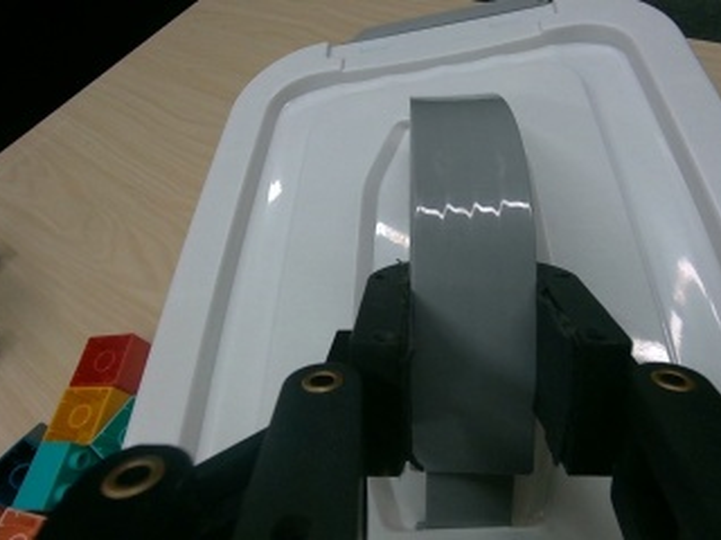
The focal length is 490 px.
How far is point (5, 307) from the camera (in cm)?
35.8
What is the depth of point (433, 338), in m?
0.091
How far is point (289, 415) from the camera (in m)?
0.062
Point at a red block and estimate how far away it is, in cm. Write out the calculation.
Location: (111, 363)
Endpoints: (107, 385), (113, 336)
Size in the image = √((113 - 107)² + (385 - 336)²) = 49 px
Physical size ≈ 2.9 cm
Distance from the camera = focal length · physical size / size in the image = 490 · 2.9 / 49 = 29.0 cm
